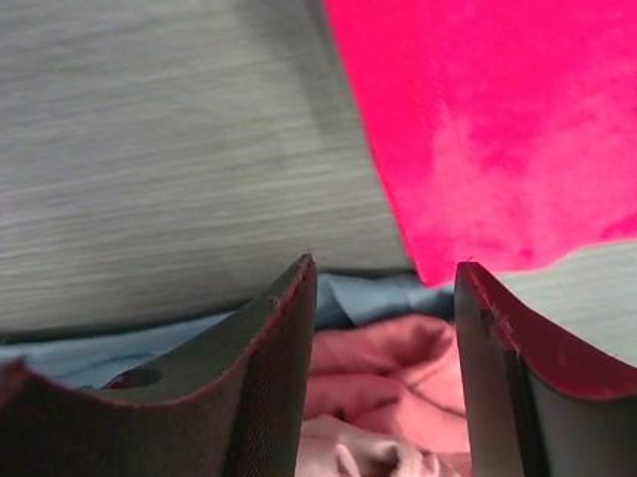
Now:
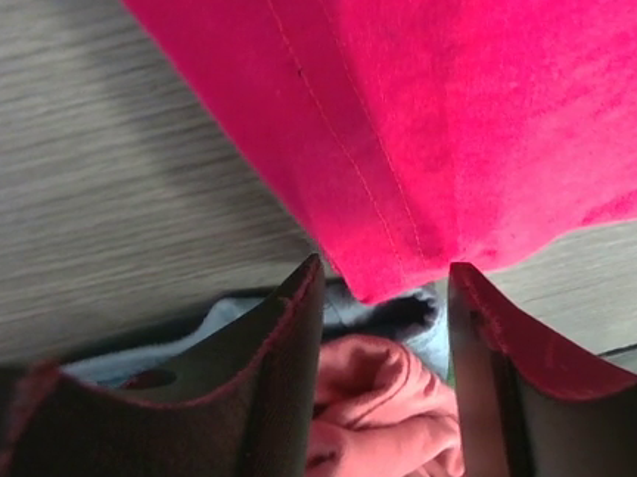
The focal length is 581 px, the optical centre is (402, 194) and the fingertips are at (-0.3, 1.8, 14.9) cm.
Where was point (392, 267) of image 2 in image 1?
[452, 254]
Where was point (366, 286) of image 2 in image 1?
[430, 270]
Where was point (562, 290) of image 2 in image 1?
[591, 318]
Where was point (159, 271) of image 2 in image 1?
[285, 239]
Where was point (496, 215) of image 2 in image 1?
[531, 216]
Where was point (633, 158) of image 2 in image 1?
[635, 181]
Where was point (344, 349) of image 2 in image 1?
[408, 325]
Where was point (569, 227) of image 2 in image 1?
[590, 239]
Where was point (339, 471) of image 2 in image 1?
[400, 414]
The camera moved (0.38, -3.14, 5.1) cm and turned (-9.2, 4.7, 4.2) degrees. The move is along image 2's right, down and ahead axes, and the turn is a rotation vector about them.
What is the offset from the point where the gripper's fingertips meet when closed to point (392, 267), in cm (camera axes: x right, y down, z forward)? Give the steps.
In image 1: (452, 254)
Lens distortion: small
Corrected for the turn = (452, 254) rotated by (9.2, -4.7, -4.2) degrees = (405, 158)
Disparity in y = 158 - 267 = -109 px
Pixels from centre = 158 - 194 = -36 px
Depth = (focal length * move down - pixels from centre * move ahead) / disparity = (581 * (-3.14) - (-36) * 5.1) / (-109) = (-1824.34 - (-183.6)) / (-109) = -1640.74 / (-109) = 15.1 cm
Right of the camera = (x - centre x) * depth / focal length = (392 - 402) * 15.1 / 581 = -0.3 cm
Down from the camera = (y - centre y) * depth / focal length = (267 - 194) * 15.1 / 581 = 1.9 cm
From the fingertips = (right, down, depth) - fingertips = (-0.3, 1.9, 15.1) - (-0.3, 1.8, 14.9) = (0.0, 0.1, 0.2) cm
Between the fingers? yes
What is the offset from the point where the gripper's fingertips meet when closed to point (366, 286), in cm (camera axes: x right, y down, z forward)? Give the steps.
In image 1: (430, 270)
Lens distortion: small
Corrected for the turn = (430, 270) rotated by (9.2, -4.7, -4.2) degrees = (384, 176)
Disparity in y = 176 - 286 = -110 px
Pixels from centre = 176 - 194 = -18 px
Depth = (focal length * move down - pixels from centre * move ahead) / disparity = (581 * (-3.14) - (-18) * 5.1) / (-110) = (-1824.34 - (-91.8)) / (-110) = -1732.54 / (-110) = 15.8 cm
Right of the camera = (x - centre x) * depth / focal length = (366 - 402) * 15.8 / 581 = -1.0 cm
Down from the camera = (y - centre y) * depth / focal length = (286 - 194) * 15.8 / 581 = 2.5 cm
From the fingertips = (right, down, depth) - fingertips = (-1.0, 2.5, 15.8) - (-0.3, 1.8, 14.9) = (-0.7, 0.7, 0.9) cm
Between the fingers? maybe
